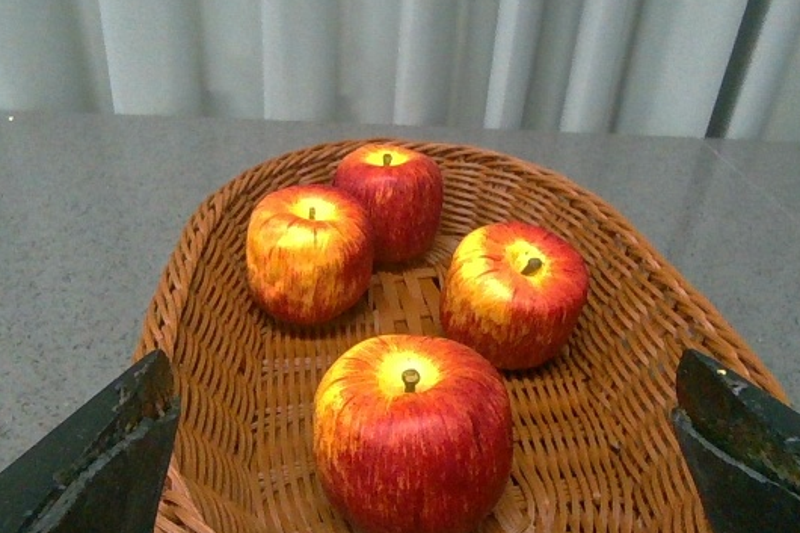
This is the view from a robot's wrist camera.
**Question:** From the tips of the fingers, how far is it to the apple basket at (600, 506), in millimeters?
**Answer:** 181mm.

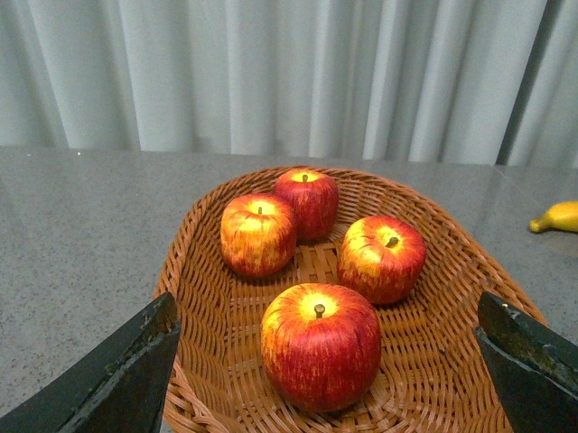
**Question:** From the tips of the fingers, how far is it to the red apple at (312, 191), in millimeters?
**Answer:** 247mm.

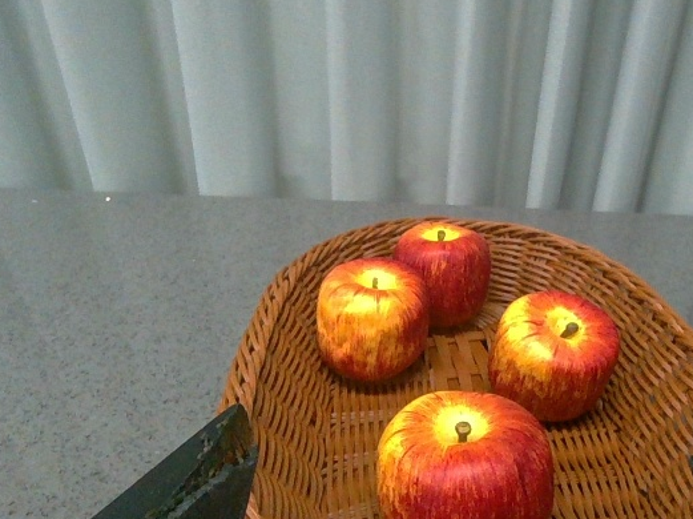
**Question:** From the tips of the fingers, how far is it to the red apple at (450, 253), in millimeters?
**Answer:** 249mm.

